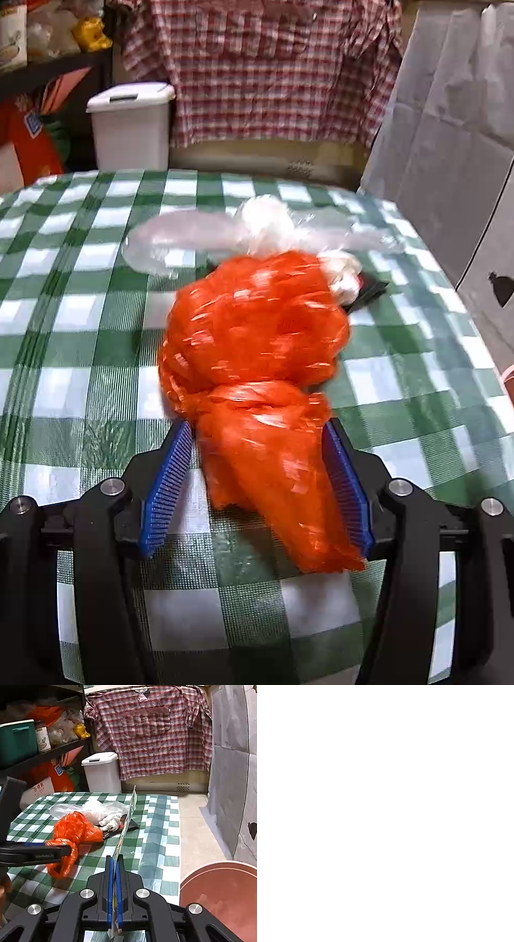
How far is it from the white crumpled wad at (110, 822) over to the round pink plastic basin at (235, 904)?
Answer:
0.358 meters
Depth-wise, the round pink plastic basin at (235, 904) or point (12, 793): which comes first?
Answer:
point (12, 793)
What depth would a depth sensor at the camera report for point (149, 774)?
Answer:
1.150 meters
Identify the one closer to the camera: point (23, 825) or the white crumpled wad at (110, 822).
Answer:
the white crumpled wad at (110, 822)
